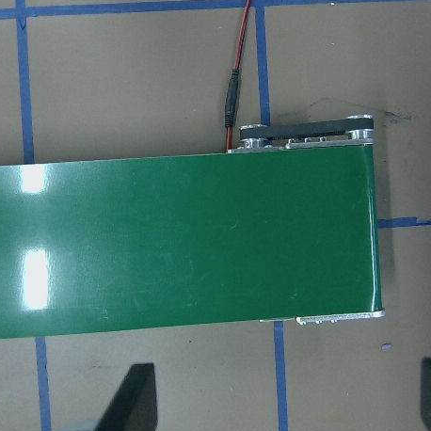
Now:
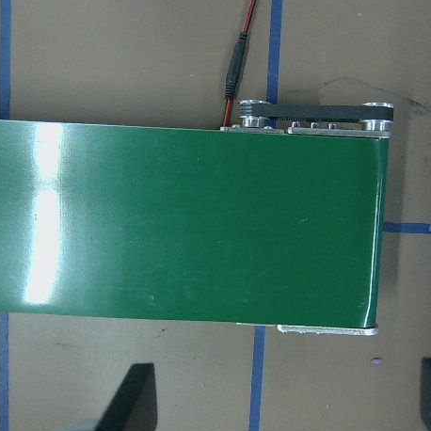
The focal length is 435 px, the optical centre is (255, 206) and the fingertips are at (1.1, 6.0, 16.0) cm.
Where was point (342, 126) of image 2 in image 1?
[331, 138]
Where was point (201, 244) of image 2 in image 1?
[215, 253]
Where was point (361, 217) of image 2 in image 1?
[357, 214]
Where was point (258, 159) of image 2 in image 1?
[261, 174]
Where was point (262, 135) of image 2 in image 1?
[261, 152]
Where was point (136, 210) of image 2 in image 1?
[148, 230]
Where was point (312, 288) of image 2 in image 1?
[322, 281]
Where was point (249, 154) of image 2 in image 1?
[254, 170]
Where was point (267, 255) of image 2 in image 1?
[277, 256]
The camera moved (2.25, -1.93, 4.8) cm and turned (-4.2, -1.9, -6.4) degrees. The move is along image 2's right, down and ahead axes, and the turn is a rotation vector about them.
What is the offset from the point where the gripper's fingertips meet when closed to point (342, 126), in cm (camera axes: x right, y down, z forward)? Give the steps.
Same point in image 1: (331, 138)
Lens distortion: small
Without the rotation = (331, 138) rotated by (4.2, 1.9, 6.4) degrees = (356, 114)
Shift in x = 356 − 342 = 14 px
Pixels from centre = 356 − 255 = 101 px
Depth = (focal length × move right − pixels from centre × move ahead) / shift = (435 × 2.25 − 101 × 4.8) / 14 = (978.75 − 484.8) / 14 = 493.95 / 14 = 35.3 cm
Right of the camera = (x − centre x) × depth / focal length = (342 − 255) × 35.3 / 435 = 7.1 cm
Down from the camera = (y − centre y) × depth / focal length = (126 − 206) × 35.3 / 435 = -6.5 cm
From the fingertips = (right, down, depth) − fingertips = (7.1, -6.5, 35.3) − (1.1, 6.0, 16.0) = (6.0, -12.5, 19.3) cm
Between the fingers? no
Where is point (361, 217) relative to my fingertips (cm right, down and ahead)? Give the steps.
Same point in image 1: (357, 214)
Lens distortion: small
Without the rotation = (357, 214) rotated by (4.2, 1.9, 6.4) degrees = (373, 194)
Shift in y = 194 − 217 = -23 px
Pixels from centre = 194 − 206 = -12 px
Depth = (focal length × move down − pixels from centre × move ahead) / shift = (435 × (-1.93) − (-12) × 4.8) / (-23) = (-839.55 − (-57.6)) / (-23) = -781.95 / (-23) = 34.0 cm
Right of the camera = (x − centre x) × depth / focal length = (361 − 255) × 34.0 / 435 = 8.3 cm
Down from the camera = (y − centre y) × depth / focal length = (217 − 206) × 34.0 / 435 = 0.9 cm
From the fingertips = (right, down, depth) − fingertips = (8.3, 0.9, 34.0) − (1.1, 6.0, 16.0) = (7.2, -5.1, 18.0) cm
Between the fingers? no
